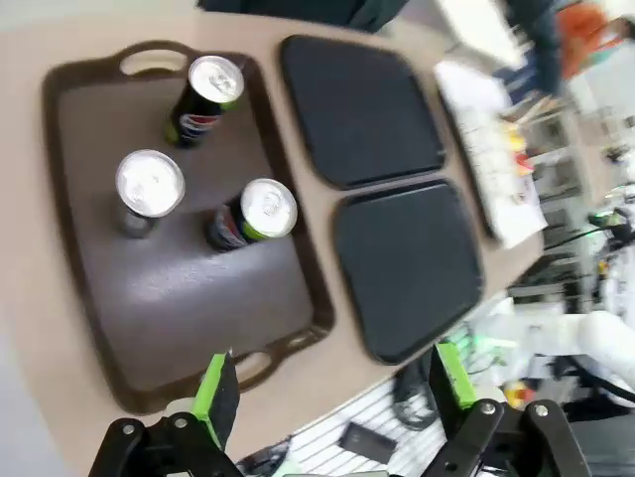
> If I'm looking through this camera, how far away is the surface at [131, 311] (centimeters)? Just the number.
33.6
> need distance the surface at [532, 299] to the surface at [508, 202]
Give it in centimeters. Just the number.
210.8
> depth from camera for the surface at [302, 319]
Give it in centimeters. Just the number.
45.2
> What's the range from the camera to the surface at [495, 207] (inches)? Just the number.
27.5
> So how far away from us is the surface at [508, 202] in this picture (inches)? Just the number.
29.2
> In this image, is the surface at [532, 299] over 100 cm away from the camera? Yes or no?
Yes
